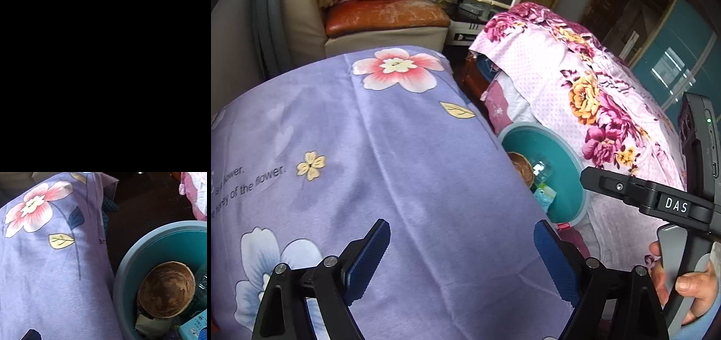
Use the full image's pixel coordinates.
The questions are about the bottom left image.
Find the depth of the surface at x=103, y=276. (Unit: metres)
About 0.259 m
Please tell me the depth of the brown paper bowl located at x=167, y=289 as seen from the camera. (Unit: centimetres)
About 33.9 cm
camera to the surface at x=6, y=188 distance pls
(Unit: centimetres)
About 93.5 cm
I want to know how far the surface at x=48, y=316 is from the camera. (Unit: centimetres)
About 22.8 cm
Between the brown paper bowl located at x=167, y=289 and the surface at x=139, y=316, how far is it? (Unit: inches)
About 3.3 in
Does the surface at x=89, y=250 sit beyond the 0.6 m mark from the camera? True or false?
False
